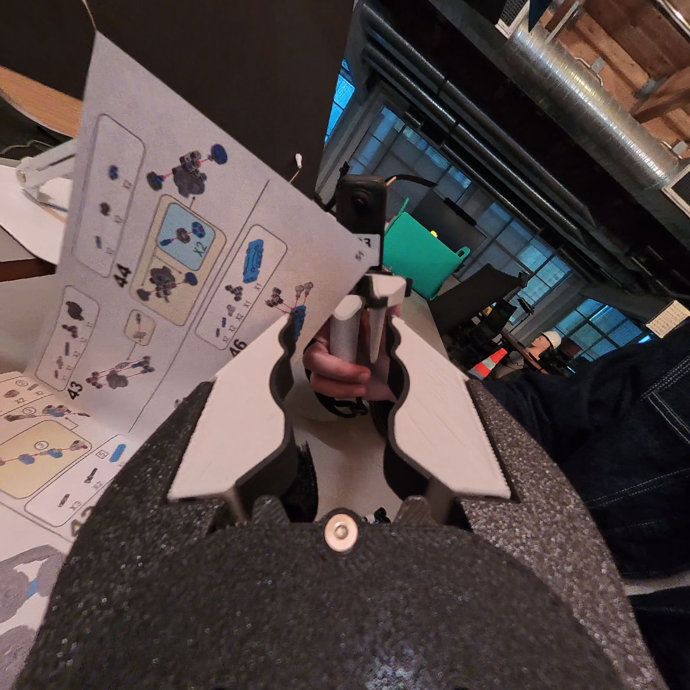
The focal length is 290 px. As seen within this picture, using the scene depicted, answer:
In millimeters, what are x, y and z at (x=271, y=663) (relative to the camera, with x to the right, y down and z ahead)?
(-10, 42, 38)

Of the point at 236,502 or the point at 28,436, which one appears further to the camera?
the point at 28,436

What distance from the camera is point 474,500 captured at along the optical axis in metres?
0.06

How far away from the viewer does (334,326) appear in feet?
0.73

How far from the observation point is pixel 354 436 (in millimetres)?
329

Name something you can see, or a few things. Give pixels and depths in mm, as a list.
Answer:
- brick-kit instruction booklet (168, 231): 131 mm
- dark denim sleeve (597, 429): 352 mm
- open booklet (41, 448): 147 mm
- green bin (418, 254): 1426 mm

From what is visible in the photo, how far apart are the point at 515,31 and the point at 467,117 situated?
7.095 ft

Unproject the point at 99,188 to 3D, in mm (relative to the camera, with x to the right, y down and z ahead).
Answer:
(-106, -68, 125)

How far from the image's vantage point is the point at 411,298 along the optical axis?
4.191ft

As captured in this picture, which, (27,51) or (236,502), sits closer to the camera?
(236,502)

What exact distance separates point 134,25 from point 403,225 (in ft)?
4.38

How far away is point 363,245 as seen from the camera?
132 mm

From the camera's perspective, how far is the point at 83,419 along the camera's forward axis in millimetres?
170

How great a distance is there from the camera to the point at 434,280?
1.45 m

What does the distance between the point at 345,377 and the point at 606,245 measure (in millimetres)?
6068

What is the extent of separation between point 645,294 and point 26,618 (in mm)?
6894

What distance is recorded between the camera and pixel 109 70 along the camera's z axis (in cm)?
10.9
